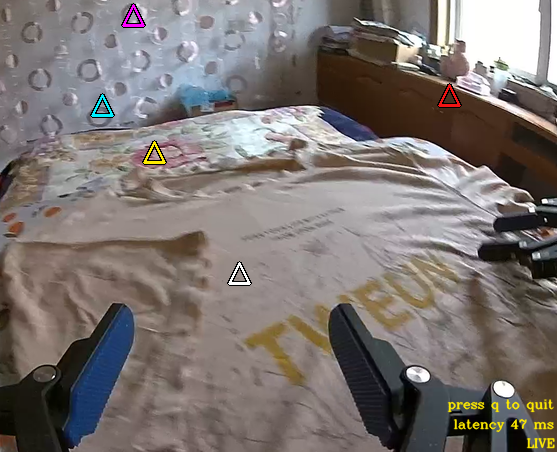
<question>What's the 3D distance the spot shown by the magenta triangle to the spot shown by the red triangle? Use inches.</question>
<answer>67.9 inches</answer>
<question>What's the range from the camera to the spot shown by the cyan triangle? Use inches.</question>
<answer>64.6 inches</answer>
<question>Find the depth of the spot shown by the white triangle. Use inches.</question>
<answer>9.3 inches</answer>
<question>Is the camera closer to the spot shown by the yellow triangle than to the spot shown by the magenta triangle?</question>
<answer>Yep</answer>
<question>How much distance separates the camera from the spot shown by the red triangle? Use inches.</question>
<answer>50.7 inches</answer>
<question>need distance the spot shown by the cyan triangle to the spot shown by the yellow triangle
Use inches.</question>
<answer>38.2 inches</answer>
